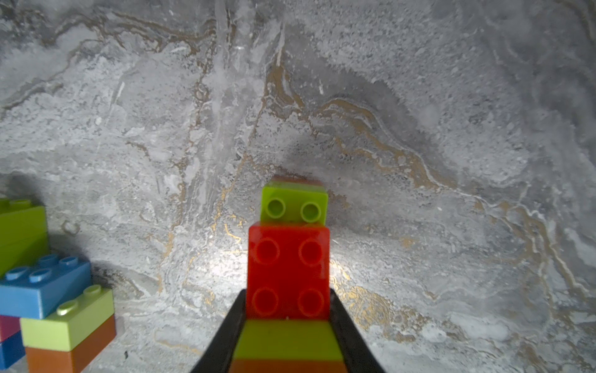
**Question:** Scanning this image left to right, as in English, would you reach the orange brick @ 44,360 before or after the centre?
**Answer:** Before.

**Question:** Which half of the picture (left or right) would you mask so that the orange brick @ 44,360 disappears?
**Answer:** Left.

